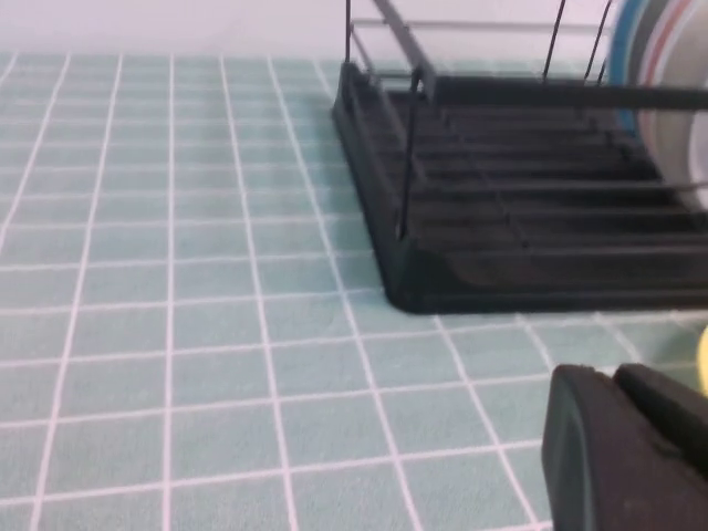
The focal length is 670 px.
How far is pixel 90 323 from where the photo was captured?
0.377 meters

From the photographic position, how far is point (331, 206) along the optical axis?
494 mm

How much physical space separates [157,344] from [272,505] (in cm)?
12.2

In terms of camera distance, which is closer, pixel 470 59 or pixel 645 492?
pixel 645 492

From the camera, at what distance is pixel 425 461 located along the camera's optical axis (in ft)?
0.998

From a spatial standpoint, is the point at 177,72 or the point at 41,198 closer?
the point at 41,198

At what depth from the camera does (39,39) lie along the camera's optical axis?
28.27 inches

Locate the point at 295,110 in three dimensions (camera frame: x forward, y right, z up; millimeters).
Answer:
(641, -49, 157)

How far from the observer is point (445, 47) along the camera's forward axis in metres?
0.764

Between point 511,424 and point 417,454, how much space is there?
51 millimetres

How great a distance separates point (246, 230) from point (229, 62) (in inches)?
14.03

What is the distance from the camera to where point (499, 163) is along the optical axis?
543 millimetres

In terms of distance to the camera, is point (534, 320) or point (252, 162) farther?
point (252, 162)

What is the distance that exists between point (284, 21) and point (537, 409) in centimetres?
55.9

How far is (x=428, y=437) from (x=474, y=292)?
10.9 cm

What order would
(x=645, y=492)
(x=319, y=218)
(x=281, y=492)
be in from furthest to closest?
(x=319, y=218) > (x=281, y=492) > (x=645, y=492)

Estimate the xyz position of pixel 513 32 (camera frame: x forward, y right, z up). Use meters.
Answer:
(0.763, 0.189, 0.274)

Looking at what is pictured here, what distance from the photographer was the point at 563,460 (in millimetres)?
105

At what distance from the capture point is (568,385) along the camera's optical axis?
0.348 ft

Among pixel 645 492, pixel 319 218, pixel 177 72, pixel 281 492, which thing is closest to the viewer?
pixel 645 492

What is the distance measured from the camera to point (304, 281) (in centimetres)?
41.7

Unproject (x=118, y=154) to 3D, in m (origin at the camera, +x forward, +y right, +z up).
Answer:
(0.552, -0.187, 0.099)

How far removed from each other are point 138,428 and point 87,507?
44 mm
